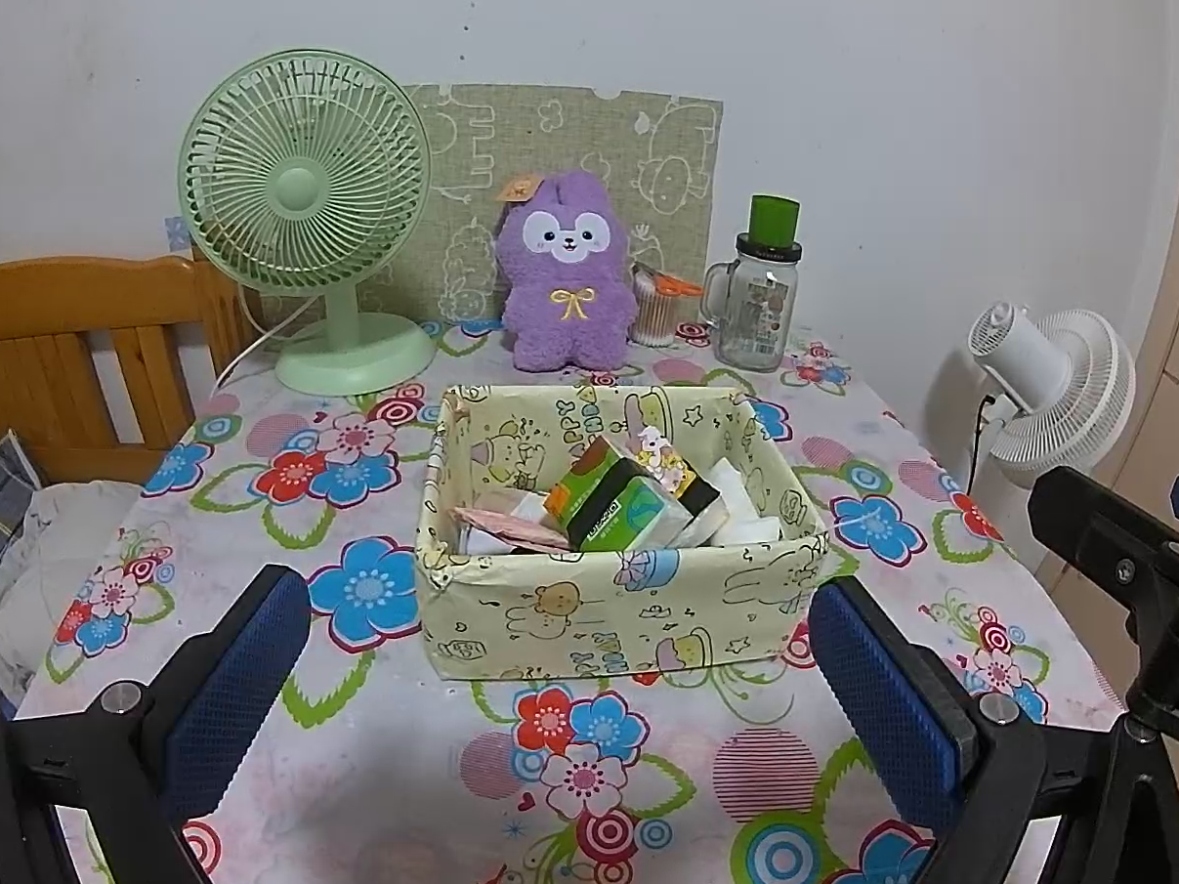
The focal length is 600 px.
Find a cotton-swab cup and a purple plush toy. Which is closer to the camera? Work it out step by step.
Cotton-swab cup: at (653, 309), depth ≈ 66.1 cm
Purple plush toy: at (568, 279), depth ≈ 59.6 cm
Comparison: 59.6 < 66.1
Closer: purple plush toy
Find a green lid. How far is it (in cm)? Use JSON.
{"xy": [775, 222], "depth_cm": 56.9}
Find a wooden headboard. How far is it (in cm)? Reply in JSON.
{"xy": [43, 343], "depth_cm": 63.8}
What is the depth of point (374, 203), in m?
0.45
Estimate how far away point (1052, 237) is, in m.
0.74
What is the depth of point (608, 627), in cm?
27.2
